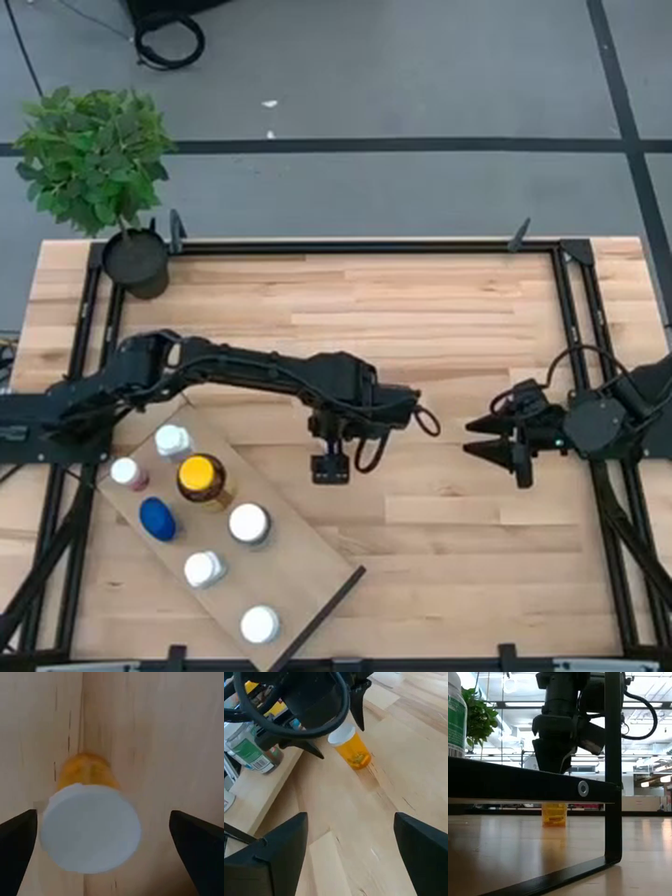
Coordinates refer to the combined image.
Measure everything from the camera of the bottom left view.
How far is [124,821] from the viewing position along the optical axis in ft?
0.276

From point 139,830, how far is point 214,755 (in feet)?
0.326

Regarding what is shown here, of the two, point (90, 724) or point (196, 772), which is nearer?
point (90, 724)

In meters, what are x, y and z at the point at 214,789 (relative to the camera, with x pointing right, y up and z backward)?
(0.079, -0.004, -0.165)

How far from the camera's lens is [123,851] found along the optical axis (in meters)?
0.090

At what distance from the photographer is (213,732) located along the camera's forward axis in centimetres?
14.6

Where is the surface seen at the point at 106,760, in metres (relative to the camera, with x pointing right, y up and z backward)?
(-0.004, 0.017, -0.142)

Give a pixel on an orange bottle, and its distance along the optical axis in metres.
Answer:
(89, 824), 0.083 metres

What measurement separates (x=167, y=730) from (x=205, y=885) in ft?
0.310

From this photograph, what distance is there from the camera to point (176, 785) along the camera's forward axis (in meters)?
0.159

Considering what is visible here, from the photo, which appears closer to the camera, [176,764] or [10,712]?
[10,712]

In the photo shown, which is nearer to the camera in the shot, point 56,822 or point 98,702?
point 56,822

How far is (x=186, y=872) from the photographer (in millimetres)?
201

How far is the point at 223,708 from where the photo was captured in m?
0.140

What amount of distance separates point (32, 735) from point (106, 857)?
90 mm

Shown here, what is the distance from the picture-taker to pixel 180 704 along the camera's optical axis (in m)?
0.135

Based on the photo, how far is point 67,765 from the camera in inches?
5.38

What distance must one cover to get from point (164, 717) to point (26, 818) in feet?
0.347
